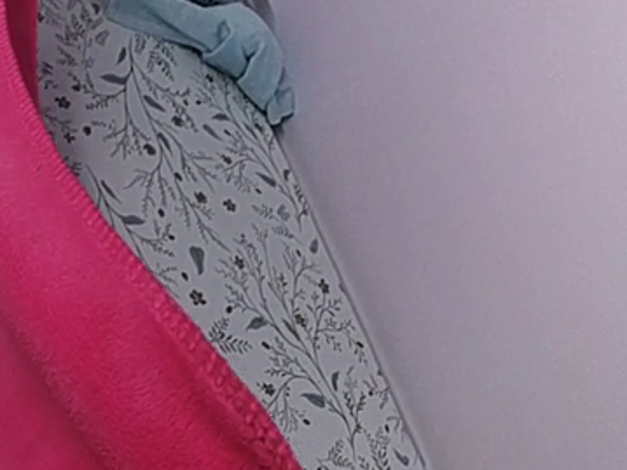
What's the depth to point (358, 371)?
0.651 metres
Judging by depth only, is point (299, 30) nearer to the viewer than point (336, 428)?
no
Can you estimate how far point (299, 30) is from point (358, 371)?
0.480 metres
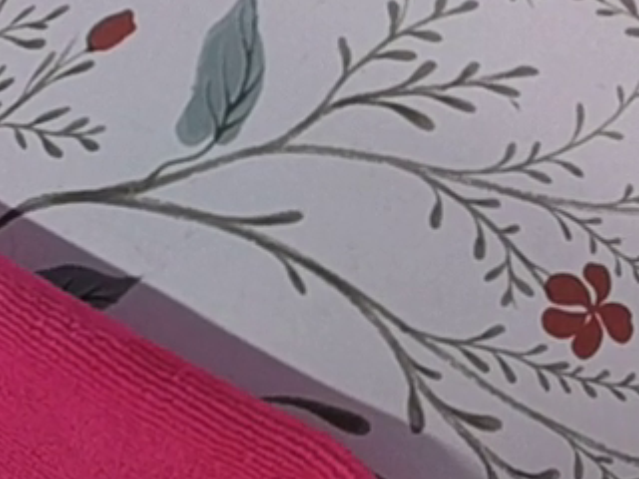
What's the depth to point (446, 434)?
0.100 metres
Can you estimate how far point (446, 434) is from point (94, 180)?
0.071 metres
